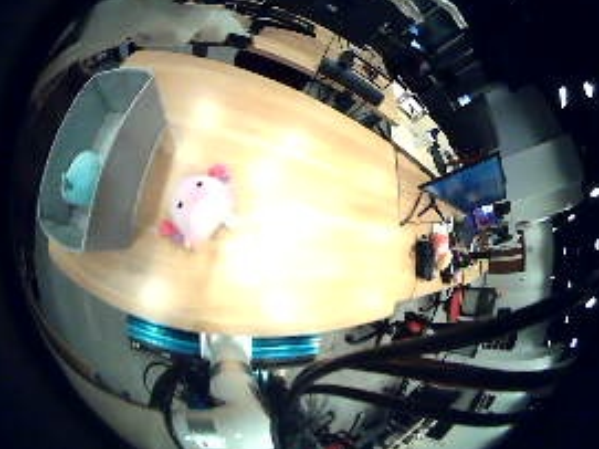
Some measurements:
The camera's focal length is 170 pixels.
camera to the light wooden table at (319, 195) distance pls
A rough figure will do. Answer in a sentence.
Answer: From the lens, the light wooden table at (319, 195) is about 46cm away.
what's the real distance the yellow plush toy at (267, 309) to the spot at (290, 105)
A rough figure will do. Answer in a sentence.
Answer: I don't see any yellow plush toy in this image.
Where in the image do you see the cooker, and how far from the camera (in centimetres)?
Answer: There isn't a cooker in this view.
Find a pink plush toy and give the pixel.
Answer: (197, 209)
